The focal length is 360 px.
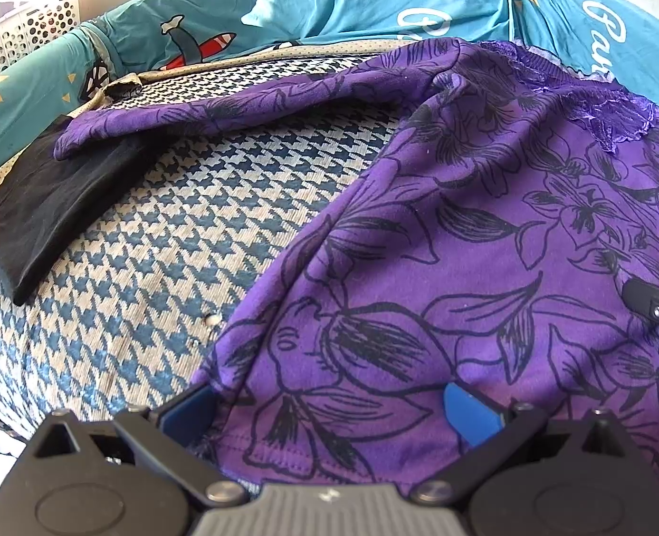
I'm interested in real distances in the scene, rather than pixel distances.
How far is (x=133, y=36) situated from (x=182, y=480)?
0.703m

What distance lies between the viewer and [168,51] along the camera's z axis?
1.602 ft

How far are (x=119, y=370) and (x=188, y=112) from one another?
0.202m

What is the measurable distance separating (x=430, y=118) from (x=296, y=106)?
0.102 m

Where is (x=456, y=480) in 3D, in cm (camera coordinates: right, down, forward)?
(2.6, 4.2, 5.9)

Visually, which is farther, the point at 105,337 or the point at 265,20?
the point at 265,20

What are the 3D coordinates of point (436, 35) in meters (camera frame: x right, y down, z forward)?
(0.152, -0.339, 0.414)

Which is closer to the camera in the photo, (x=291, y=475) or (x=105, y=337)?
(x=291, y=475)

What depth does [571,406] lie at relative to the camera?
0.396 ft

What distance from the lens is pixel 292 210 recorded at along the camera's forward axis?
22.5cm

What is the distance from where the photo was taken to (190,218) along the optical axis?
23.2 cm

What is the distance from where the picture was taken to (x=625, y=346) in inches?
5.19

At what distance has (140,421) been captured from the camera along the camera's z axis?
7.9cm

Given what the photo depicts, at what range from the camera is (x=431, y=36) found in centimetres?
41.7

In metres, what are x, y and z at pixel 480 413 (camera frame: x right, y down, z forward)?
(0.049, 0.046, 0.100)

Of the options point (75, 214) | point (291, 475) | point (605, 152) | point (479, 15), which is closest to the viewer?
point (291, 475)

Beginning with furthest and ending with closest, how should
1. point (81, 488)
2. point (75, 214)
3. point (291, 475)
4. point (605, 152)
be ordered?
point (605, 152)
point (75, 214)
point (291, 475)
point (81, 488)

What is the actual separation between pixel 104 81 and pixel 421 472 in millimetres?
732

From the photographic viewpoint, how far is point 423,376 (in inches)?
5.46

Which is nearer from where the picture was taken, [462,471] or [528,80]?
[462,471]

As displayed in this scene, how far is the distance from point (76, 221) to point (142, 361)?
149 millimetres

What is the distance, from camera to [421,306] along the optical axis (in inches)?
6.30

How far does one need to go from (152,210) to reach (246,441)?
189mm
